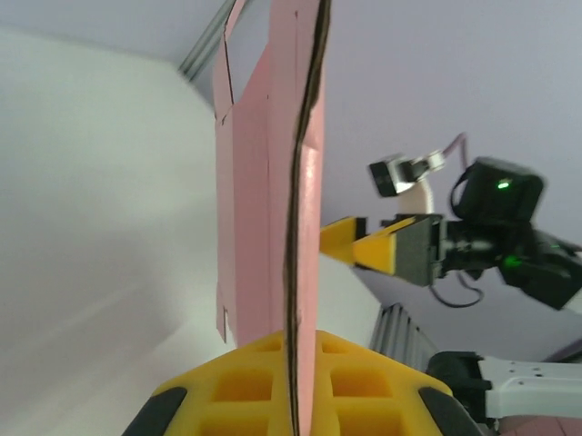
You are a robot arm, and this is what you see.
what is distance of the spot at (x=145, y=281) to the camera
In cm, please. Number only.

39

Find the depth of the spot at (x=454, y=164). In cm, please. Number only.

69

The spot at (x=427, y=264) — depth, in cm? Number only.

27

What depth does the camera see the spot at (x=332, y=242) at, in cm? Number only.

29

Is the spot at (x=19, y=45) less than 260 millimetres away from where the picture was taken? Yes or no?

No

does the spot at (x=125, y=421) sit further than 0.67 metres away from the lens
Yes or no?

No

